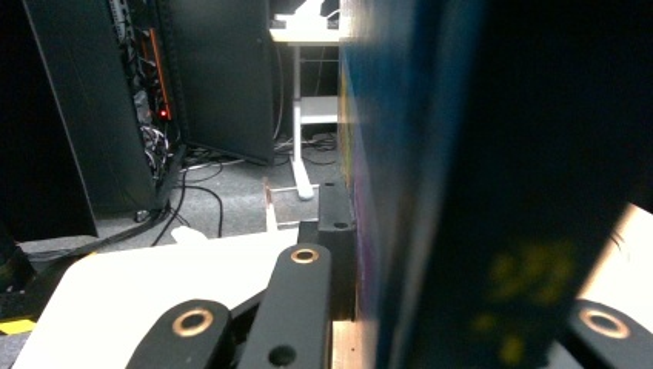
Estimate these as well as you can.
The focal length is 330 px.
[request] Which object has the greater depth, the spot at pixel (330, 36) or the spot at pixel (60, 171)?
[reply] the spot at pixel (330, 36)
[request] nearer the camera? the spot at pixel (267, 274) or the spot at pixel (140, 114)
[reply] the spot at pixel (267, 274)
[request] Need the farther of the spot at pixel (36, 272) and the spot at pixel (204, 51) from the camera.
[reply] the spot at pixel (204, 51)
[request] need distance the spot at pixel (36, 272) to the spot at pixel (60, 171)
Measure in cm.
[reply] 39.7 cm
